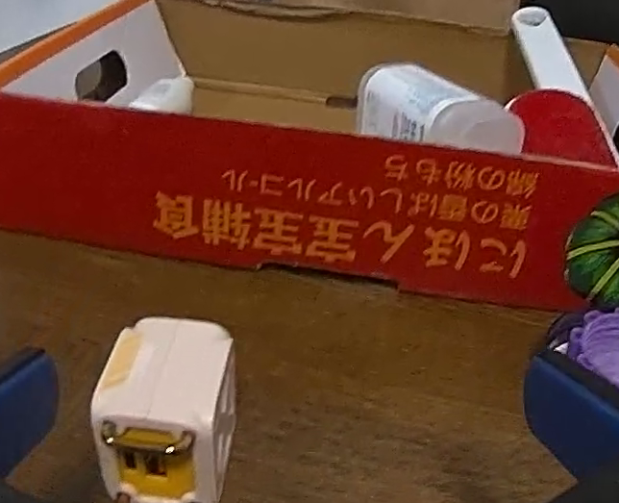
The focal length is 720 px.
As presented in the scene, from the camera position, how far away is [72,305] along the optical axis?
0.276 meters

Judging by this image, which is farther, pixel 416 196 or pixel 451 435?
pixel 416 196

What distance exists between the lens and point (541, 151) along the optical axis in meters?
0.330

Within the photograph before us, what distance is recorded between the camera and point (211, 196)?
28.7 centimetres

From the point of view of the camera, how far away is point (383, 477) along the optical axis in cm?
21.4

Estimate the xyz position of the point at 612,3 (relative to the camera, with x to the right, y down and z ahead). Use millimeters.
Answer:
(219, -174, 458)

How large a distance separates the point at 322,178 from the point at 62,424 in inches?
5.22

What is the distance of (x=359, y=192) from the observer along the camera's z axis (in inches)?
10.87

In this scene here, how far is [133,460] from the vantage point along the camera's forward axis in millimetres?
182

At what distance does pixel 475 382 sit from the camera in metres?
0.255

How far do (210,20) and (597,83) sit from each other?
0.888 feet

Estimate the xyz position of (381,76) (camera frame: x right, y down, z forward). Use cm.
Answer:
(3.6, -8.6, 34.5)

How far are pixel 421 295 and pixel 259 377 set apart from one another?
0.085 meters

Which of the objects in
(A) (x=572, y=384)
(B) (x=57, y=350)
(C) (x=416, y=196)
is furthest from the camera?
(C) (x=416, y=196)

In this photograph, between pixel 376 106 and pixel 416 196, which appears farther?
pixel 376 106

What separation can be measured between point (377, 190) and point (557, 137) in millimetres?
119

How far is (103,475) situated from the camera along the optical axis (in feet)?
0.619

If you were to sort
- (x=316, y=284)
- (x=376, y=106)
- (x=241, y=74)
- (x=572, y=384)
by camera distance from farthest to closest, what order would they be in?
(x=241, y=74)
(x=376, y=106)
(x=316, y=284)
(x=572, y=384)

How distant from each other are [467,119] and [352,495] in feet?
0.580

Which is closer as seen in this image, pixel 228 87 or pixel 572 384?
pixel 572 384

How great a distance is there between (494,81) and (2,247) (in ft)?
1.092

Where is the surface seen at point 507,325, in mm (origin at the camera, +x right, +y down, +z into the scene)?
(81, 31, 285)

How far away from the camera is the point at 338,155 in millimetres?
268
